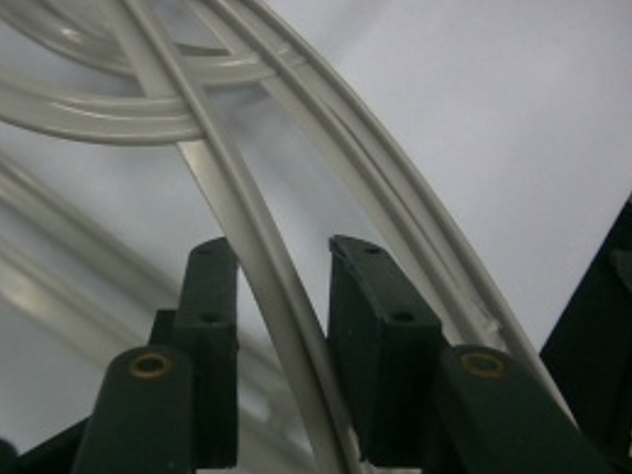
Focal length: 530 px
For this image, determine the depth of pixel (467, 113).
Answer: 19.5 centimetres
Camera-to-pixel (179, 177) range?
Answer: 16.1 centimetres
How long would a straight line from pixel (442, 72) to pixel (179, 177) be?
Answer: 10.1 centimetres
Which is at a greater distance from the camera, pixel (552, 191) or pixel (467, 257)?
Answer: pixel (552, 191)
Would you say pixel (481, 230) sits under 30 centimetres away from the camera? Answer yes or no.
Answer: yes
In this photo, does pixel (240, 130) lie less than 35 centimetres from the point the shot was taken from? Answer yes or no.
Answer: yes
